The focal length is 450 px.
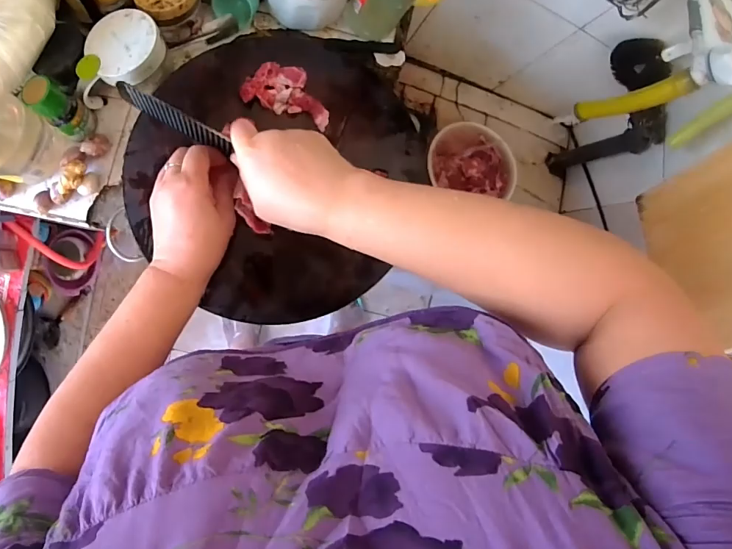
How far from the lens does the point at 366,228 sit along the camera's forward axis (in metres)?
0.322

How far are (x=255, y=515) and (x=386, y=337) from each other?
134mm

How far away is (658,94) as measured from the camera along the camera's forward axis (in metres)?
0.362

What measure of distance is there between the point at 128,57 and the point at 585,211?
2.643 feet

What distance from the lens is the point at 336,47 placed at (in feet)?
1.661

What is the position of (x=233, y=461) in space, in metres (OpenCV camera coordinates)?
(-0.059, 0.085, 0.187)

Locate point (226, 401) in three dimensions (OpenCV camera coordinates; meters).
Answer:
(-0.072, 0.067, 0.223)

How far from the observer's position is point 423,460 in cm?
18.0

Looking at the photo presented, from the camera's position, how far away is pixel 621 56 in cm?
53.7

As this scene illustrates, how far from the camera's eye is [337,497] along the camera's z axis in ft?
0.579

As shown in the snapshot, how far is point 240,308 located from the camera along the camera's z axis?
1.435 feet

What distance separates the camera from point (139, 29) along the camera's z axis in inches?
14.25

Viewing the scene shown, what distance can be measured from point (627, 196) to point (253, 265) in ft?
2.047

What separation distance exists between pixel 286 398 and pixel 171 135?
0.319 meters

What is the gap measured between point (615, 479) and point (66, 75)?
0.534 m

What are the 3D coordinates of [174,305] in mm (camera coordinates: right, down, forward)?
(-156, 24, 348)

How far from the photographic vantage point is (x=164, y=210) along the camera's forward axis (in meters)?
0.357

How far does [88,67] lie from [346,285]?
359mm
